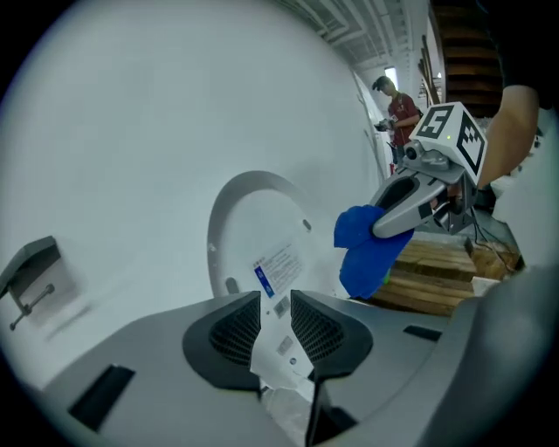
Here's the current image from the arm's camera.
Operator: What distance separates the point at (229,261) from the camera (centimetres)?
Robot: The point at (229,261) sits about 24.6 cm away.
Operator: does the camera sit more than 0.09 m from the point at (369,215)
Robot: Yes.
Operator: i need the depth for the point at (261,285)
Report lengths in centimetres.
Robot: The depth is 28.1 cm.
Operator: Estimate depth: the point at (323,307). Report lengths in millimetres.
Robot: I'd estimate 76 mm.
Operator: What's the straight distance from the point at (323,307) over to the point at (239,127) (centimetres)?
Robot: I'd say 44.6 cm.
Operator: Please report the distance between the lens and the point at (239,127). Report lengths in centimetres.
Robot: About 32.5 cm.
